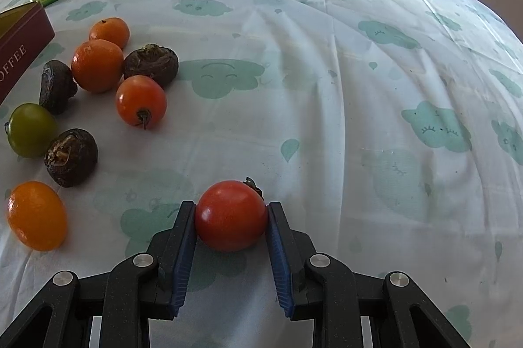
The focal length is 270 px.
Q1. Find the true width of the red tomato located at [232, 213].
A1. 3.0 cm.

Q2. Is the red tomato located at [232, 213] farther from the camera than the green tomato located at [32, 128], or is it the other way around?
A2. The green tomato.

